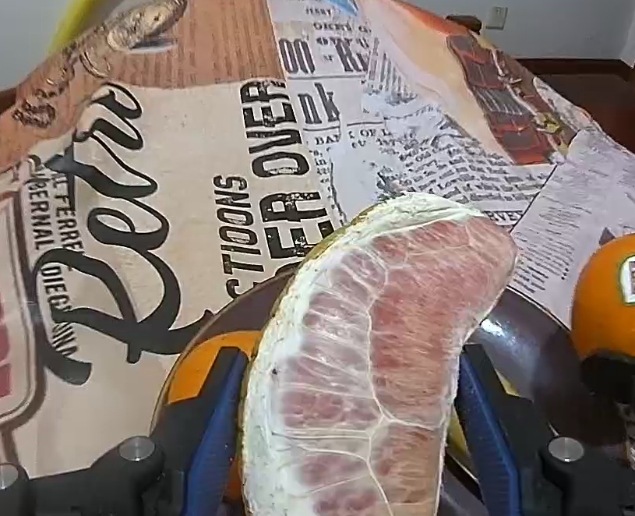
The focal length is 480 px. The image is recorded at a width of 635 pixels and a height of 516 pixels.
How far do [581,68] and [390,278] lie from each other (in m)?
2.259

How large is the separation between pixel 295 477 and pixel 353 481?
0.040ft

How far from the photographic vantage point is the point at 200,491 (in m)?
0.077

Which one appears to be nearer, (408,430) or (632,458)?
(408,430)

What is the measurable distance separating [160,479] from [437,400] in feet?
0.206

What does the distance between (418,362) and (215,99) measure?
336 millimetres

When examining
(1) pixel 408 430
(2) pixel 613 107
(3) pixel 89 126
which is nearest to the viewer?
(1) pixel 408 430

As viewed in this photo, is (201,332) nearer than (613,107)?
Yes

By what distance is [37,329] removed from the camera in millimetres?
221

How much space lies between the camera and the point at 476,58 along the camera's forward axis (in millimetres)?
477

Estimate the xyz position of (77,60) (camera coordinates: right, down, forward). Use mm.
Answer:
(-266, -210, 444)

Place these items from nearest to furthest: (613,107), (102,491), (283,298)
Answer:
(102,491) < (283,298) < (613,107)

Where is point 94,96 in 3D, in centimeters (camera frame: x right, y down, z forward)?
(-18.8, -13.1, 35.3)

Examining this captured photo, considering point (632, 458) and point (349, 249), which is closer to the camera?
point (349, 249)

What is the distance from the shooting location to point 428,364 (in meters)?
0.109

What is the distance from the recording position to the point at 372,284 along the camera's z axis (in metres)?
0.118

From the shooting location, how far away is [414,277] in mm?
121

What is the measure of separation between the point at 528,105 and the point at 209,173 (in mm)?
319

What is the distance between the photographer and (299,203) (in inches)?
12.33

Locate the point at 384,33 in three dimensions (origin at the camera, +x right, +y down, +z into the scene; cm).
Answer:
(7.2, -24.9, 48.7)

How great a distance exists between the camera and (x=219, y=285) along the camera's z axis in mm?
248

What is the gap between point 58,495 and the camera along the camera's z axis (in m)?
0.069

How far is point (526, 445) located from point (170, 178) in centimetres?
29.9
